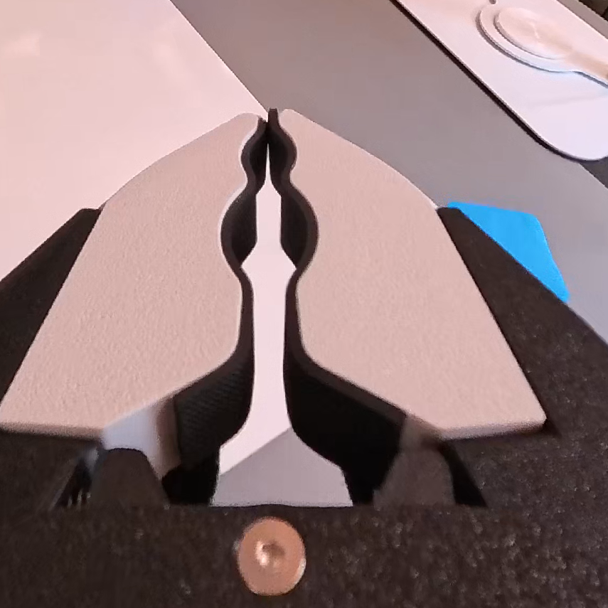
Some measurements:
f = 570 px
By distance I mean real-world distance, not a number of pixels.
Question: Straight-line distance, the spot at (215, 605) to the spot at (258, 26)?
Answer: About 14.1 inches

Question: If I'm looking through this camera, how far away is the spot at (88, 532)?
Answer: About 2.2 inches

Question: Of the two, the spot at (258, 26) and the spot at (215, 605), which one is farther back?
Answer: The spot at (258, 26)

